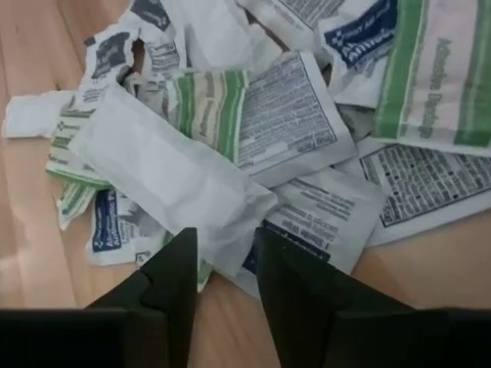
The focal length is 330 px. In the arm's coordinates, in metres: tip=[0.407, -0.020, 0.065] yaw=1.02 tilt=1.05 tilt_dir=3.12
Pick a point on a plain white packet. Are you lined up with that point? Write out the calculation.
Plain white packet: pixel (174, 179)
Where the gripper would land if lowered vertically: (228, 244)
Error right in the image ≈ -0.014 m
Error up in the image ≈ 0.025 m
Image right, in the arm's axes = (cos(yaw), sin(yaw)) = (cos(1.02), sin(1.02)) = (0.523, 0.852)
Image up, in the arm's axes = (-sin(yaw), cos(yaw)) = (-0.852, 0.523)
Move = error right × image right + error up × image up = -0.014 × (0.523, 0.852) + 0.025 × (-0.852, 0.523) = (-0.029, 0.001) m
Goal = tip + move = (0.407, -0.020) + (-0.029, 0.001) = (0.378, -0.019) m
Length of the move = √((-0.029)² + 0.001²) = 0.029 m
Lined up (within 0.02 m)? 0.029 ≥ 0.02, so no
